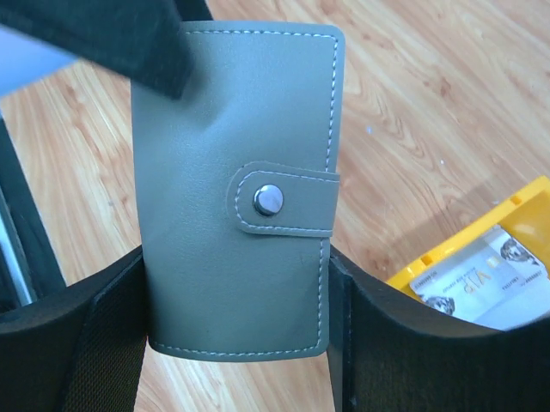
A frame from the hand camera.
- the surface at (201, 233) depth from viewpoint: 4 inches
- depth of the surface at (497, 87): 17 inches
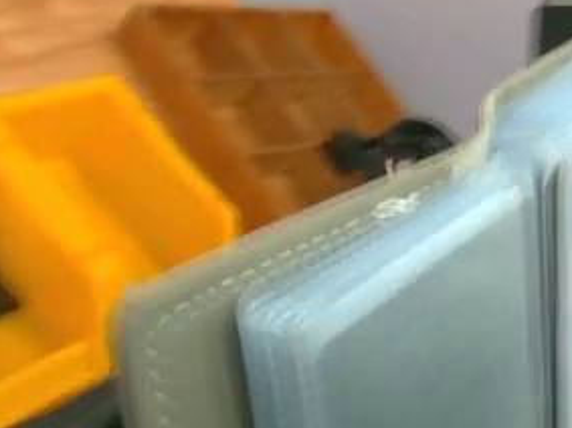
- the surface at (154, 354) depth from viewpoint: 4 inches
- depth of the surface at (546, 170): 6 inches
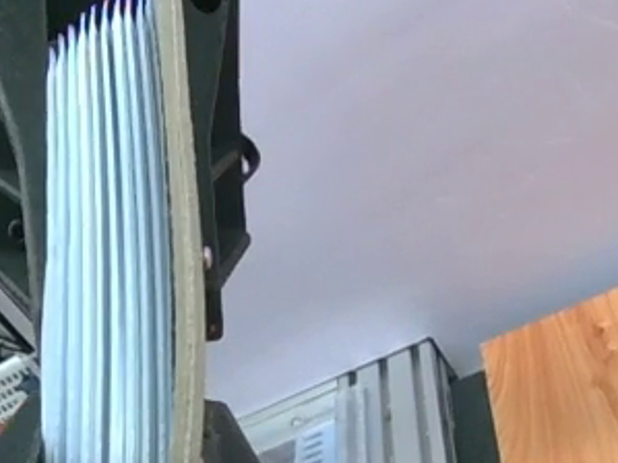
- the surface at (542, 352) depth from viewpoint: 27 inches
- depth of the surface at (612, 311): 27 inches
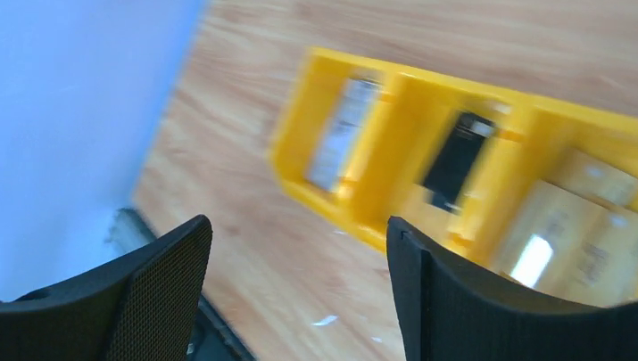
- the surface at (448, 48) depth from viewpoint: 16 inches
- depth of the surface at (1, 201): 27 inches
